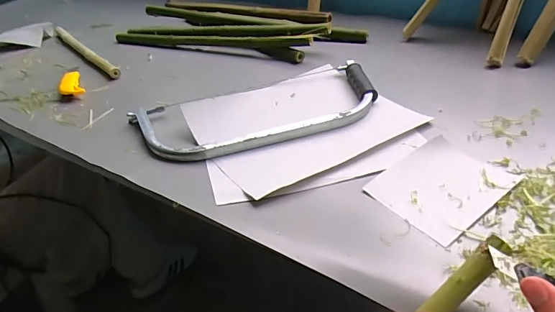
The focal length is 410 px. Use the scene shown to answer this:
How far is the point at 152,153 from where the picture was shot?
53.8 centimetres

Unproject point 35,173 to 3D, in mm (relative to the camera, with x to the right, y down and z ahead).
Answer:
(-508, 37, 856)

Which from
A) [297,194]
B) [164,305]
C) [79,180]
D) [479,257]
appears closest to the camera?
[479,257]

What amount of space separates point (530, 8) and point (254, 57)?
45.9 cm

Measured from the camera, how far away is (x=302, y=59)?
72.8cm

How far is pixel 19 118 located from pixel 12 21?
605 millimetres

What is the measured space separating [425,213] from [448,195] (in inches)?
1.57

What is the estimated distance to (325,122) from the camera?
541mm

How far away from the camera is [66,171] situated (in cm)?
87.3

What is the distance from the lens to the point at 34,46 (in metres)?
0.909

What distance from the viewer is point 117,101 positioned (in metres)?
0.664

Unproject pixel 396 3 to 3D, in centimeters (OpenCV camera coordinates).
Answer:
(23.6, -30.2, 80.9)

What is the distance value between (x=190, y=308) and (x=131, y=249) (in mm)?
258

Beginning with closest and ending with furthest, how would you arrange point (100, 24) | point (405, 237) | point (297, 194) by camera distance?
point (405, 237) < point (297, 194) < point (100, 24)

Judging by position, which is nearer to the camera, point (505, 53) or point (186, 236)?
point (505, 53)

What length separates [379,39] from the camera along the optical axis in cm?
77.4

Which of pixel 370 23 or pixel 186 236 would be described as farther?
pixel 186 236

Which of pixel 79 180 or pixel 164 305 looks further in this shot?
pixel 164 305

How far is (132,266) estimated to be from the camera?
1.084m

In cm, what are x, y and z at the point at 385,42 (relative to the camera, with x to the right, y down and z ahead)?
(20.4, -21.3, 76.7)

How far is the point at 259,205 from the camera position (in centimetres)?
43.7

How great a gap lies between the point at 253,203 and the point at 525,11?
544 millimetres

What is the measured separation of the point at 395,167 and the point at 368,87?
175 mm
